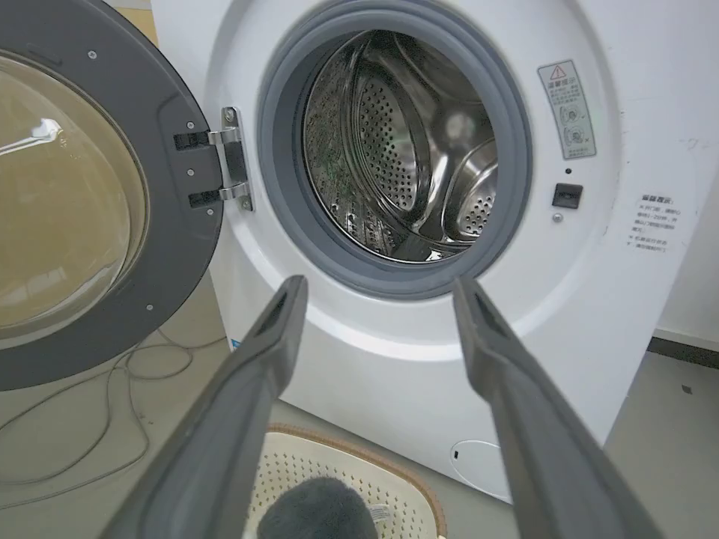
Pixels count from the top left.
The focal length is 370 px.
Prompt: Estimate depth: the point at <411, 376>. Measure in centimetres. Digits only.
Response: 49.5

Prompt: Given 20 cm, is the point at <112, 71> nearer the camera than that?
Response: no

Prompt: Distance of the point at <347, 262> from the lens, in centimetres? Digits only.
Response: 51.4

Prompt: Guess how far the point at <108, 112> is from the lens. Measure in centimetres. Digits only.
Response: 39.0

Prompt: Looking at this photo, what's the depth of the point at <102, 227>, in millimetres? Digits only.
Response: 418

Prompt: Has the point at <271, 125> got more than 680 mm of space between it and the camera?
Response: no

